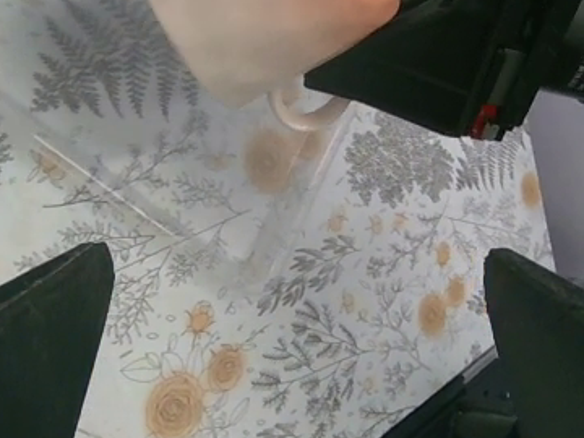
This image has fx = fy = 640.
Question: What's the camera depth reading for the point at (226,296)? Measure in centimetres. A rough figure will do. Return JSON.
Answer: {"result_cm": 42}

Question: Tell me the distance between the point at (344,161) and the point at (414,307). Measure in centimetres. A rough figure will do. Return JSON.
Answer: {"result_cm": 15}

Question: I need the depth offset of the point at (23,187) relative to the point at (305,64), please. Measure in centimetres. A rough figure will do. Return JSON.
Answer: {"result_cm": 6}

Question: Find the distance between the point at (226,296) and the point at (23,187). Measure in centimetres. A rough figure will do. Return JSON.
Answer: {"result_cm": 15}

